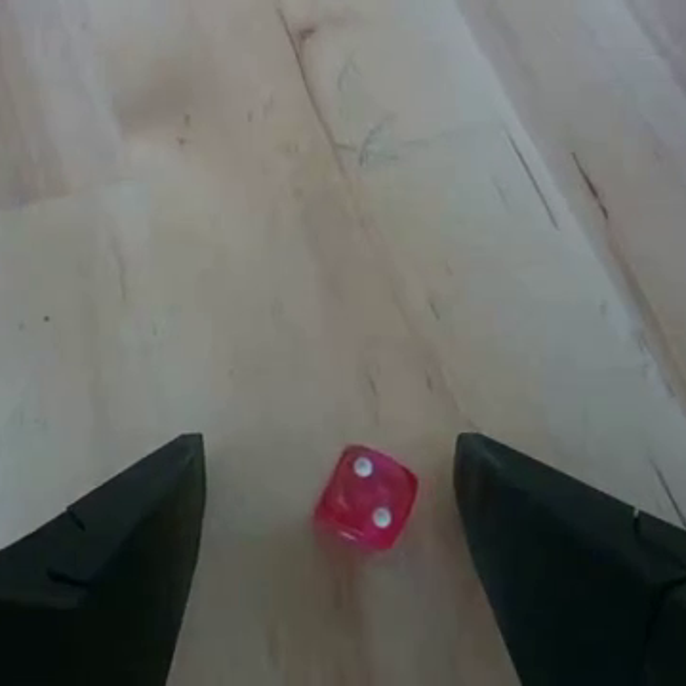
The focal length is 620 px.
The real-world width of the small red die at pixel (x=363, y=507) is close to 14 millimeters.
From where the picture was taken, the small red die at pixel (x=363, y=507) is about 101 millimeters away.
